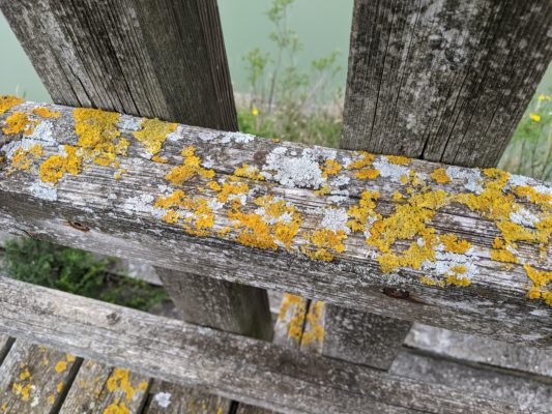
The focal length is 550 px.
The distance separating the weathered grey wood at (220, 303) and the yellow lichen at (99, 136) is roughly 26.2 cm.
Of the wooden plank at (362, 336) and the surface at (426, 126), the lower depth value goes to the surface at (426, 126).
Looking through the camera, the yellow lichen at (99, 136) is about 44.4 cm away.
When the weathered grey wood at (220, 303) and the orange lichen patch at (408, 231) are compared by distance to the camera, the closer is the orange lichen patch.
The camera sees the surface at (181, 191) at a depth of 41.6 cm.
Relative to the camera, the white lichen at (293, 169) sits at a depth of 41.9 cm.
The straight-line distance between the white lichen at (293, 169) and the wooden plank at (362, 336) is 25.8 cm.
